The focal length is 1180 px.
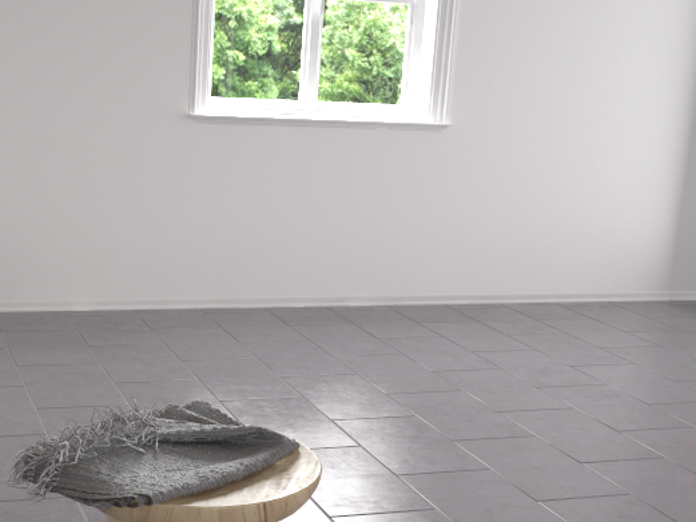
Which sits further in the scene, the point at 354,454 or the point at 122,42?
the point at 122,42

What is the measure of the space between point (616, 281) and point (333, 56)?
6.08 feet

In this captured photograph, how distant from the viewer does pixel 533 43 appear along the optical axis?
5.66m

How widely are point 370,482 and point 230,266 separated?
85.9 inches

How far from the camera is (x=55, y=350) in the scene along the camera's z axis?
4.39 m

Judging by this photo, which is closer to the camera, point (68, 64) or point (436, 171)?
point (68, 64)

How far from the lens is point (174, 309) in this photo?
5224 millimetres

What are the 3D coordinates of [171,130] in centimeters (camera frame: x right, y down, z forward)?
(-76, -56, 508)

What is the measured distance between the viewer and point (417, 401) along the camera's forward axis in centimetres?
410

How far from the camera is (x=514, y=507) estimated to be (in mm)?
3182

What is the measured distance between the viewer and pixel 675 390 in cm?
450

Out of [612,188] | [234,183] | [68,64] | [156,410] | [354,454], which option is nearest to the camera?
[156,410]

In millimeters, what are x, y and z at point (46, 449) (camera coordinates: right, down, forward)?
(-503, 313, 1931)

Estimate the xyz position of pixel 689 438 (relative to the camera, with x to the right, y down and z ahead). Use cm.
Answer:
(111, 58, 392)

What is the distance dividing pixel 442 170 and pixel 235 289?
3.70 feet

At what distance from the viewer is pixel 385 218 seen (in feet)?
18.2

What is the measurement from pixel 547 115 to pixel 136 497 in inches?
170

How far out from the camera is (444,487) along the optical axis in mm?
3286

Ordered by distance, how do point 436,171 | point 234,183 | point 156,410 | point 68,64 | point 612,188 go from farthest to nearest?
1. point 612,188
2. point 436,171
3. point 234,183
4. point 68,64
5. point 156,410

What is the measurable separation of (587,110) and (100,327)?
2.60 metres

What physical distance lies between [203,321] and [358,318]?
0.72m

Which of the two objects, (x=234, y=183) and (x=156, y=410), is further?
(x=234, y=183)

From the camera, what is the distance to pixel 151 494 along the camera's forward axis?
1763 millimetres
